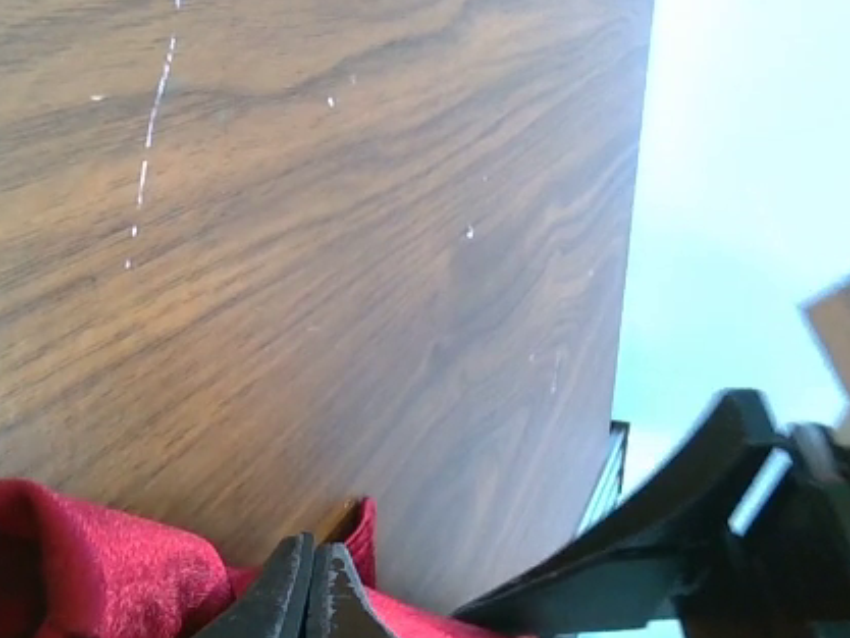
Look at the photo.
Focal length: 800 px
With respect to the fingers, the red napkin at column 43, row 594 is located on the left.
